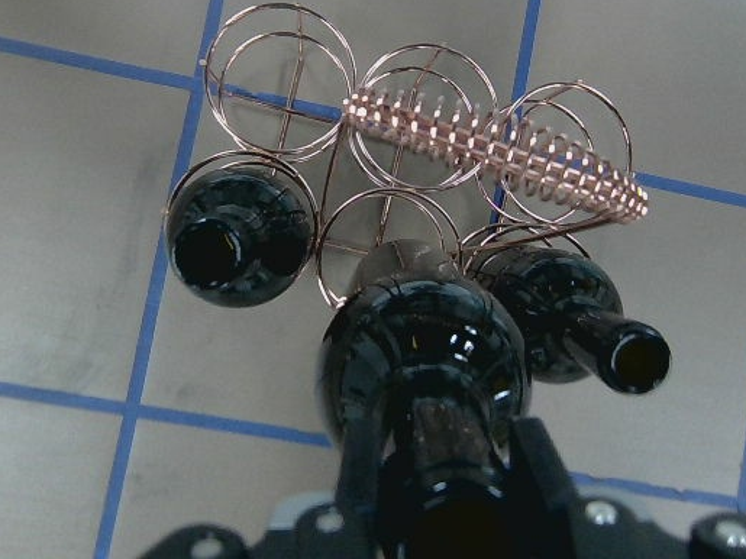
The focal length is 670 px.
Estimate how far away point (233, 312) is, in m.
0.485
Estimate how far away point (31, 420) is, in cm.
46.6
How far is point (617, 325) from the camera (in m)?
0.271
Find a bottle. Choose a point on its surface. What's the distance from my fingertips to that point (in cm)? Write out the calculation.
Where the fingertips would meet: pixel (445, 459), depth: about 16.0 cm
Bottle: pixel (238, 229), depth: about 24.1 cm
Ahead = object depth - fingertip depth = 24.1 - 16.0 = 8.1 cm
Right of the fingertips: about -6.9 cm
Down from the fingertips: about -5.2 cm
Straight-line distance = sqrt(ahead^2 + right^2 + down^2) = sqrt(8.1^2 + (-6.9)^2 + (-5.2)^2) = 11.8 cm
